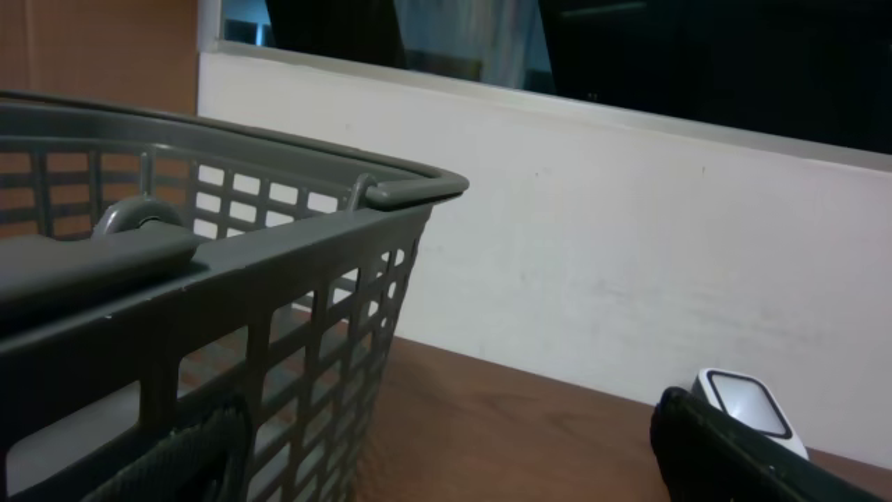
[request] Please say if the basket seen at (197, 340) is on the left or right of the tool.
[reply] Left.
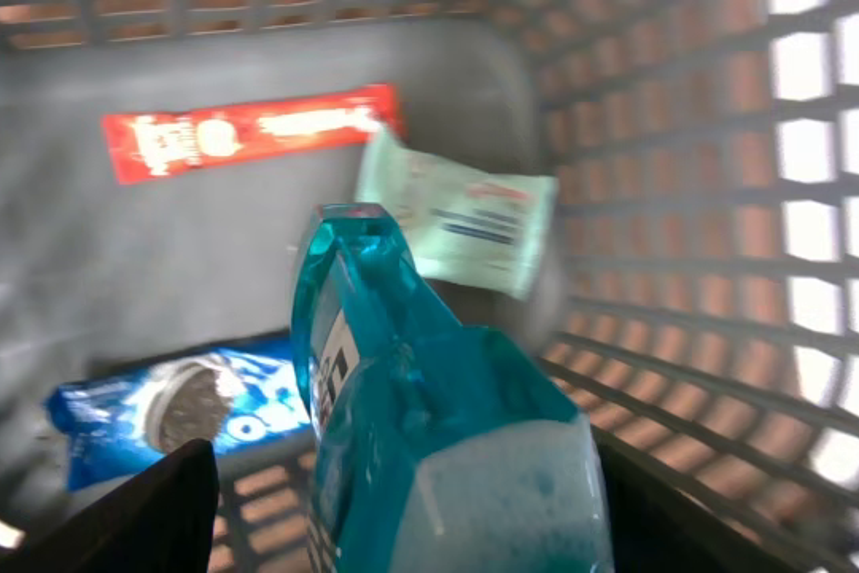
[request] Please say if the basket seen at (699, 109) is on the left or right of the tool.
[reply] Right.
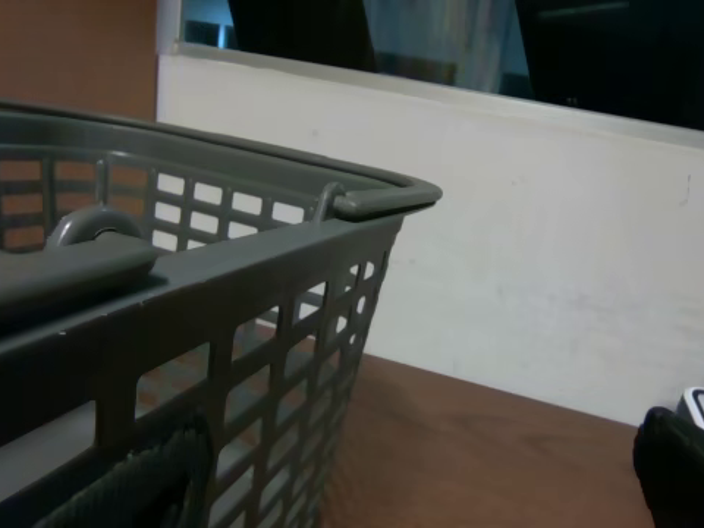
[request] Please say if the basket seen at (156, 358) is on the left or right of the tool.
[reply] Left.
